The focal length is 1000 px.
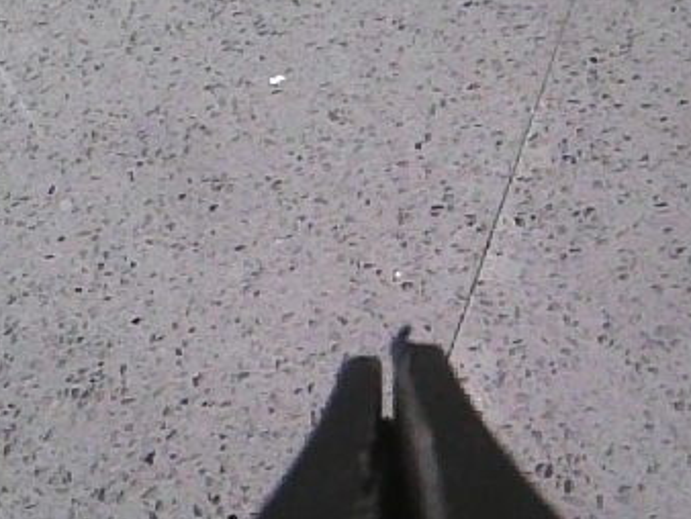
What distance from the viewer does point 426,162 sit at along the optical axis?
26.8 cm

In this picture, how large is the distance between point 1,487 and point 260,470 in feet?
0.198

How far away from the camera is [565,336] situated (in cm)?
23.4

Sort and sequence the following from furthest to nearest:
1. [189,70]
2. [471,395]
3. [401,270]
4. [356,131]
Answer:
[189,70]
[356,131]
[401,270]
[471,395]

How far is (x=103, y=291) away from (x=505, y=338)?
10.4cm

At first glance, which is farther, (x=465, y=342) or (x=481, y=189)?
(x=481, y=189)

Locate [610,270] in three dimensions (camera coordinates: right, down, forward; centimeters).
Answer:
(6.4, 0.3, 24.1)

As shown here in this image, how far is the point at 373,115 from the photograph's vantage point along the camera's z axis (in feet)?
0.920

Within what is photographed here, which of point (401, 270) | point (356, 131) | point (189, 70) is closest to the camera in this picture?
point (401, 270)

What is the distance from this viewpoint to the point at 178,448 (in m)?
0.237

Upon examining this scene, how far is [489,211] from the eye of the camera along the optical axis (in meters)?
0.256

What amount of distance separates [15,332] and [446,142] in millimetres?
122

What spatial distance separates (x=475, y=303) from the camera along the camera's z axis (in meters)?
0.243

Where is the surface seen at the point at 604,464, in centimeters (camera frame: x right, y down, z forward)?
(5.5, 4.3, 21.7)

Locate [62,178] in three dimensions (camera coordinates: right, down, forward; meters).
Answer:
(-0.080, -0.023, 0.288)

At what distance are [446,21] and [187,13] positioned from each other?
8.4cm

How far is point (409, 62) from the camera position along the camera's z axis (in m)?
0.289

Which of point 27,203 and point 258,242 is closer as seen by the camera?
point 258,242

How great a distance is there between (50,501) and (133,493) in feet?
0.063

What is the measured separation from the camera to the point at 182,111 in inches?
11.58

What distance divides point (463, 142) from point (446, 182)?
14 millimetres

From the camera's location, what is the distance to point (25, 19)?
0.329m
